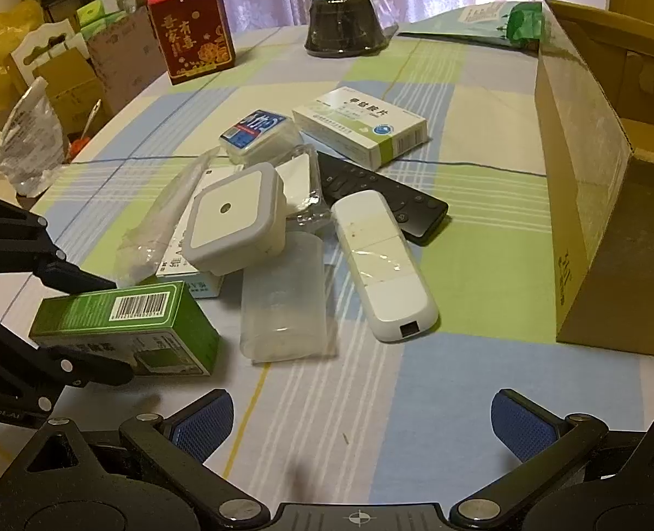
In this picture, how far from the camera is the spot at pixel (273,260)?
24.3 centimeters
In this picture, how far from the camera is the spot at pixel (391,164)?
34.6 centimeters
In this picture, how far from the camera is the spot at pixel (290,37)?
65.1 centimeters
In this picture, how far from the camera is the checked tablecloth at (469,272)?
25.4 centimeters
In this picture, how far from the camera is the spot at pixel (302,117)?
38.7 centimeters
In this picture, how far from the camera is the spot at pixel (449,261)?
26.2 centimeters
